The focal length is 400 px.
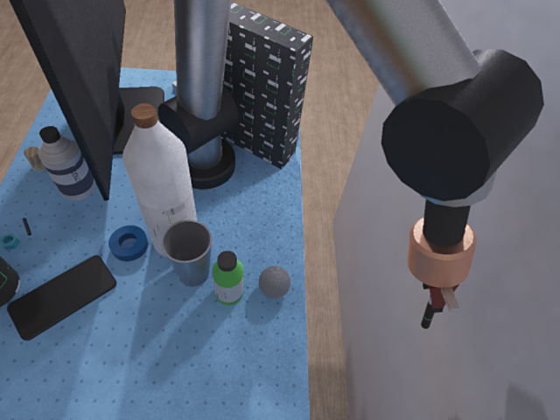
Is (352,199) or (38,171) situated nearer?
(38,171)

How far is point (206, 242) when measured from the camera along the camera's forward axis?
0.675 metres

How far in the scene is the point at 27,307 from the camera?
655 mm

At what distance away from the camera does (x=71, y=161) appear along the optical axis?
2.357 ft

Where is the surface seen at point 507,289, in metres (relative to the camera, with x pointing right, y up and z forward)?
(0.288, -0.100, 0.502)

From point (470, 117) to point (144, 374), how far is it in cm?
57.5

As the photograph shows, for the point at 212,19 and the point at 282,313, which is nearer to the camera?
the point at 212,19

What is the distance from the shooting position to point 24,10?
0.419m

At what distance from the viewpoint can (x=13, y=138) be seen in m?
1.791

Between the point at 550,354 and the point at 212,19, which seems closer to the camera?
the point at 550,354

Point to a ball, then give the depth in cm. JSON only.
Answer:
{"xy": [274, 282], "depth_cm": 66.5}

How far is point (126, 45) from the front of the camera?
2.258 m

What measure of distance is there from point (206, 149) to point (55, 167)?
0.887ft

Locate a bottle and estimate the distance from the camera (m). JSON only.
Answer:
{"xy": [227, 278], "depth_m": 0.616}

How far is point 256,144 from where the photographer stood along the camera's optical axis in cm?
86.9

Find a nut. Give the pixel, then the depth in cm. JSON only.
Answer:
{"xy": [8, 238], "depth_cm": 72.6}

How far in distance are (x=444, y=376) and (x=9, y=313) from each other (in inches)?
28.31

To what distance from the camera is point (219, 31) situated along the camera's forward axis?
1.830ft

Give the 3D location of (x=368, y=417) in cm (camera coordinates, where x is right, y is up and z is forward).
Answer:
(23.3, -54.6, 104.4)

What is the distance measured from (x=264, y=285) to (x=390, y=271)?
0.388 m
